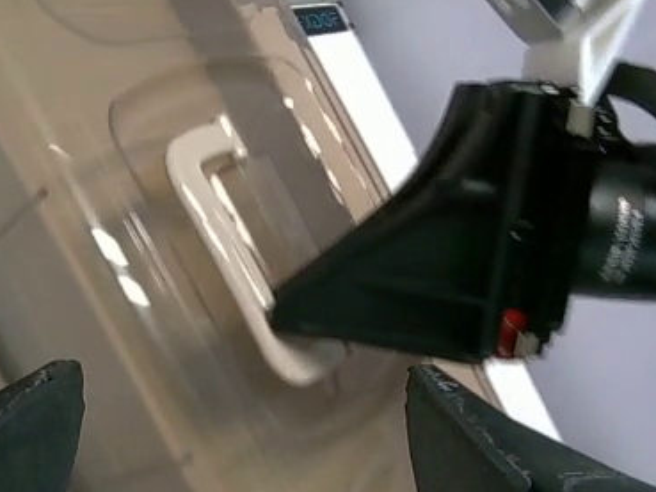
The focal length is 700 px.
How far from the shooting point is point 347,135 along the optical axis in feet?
1.192

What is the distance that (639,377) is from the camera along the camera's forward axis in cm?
81.6

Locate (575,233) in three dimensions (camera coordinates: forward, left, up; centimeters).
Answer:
(23.7, -8.1, 0.4)

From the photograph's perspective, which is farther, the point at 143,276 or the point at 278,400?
the point at 278,400

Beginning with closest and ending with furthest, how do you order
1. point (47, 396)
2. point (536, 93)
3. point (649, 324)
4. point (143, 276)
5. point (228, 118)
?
1. point (47, 396)
2. point (536, 93)
3. point (143, 276)
4. point (228, 118)
5. point (649, 324)

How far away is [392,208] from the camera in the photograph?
0.259 meters

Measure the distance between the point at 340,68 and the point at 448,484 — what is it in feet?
2.351

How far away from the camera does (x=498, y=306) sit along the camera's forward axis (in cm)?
24.5

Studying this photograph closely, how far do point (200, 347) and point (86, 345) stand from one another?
4.4cm

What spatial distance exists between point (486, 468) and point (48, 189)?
20.7 centimetres

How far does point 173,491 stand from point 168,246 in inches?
3.80

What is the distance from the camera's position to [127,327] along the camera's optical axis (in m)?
0.255

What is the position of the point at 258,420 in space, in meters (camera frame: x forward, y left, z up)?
(0.277, 0.028, -0.071)

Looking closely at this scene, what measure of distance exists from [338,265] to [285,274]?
5.0 centimetres

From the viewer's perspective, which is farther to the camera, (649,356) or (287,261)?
(649,356)

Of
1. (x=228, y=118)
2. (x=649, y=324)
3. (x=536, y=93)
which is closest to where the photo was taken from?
(x=536, y=93)

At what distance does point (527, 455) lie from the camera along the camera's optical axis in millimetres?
93

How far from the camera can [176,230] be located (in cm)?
28.1

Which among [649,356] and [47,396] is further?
[649,356]

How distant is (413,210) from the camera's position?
0.250m

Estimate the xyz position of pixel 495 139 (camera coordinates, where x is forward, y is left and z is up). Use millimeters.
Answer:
(240, -55, 35)

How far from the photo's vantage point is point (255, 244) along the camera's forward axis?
0.294 m

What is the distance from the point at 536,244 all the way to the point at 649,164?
4.7 centimetres
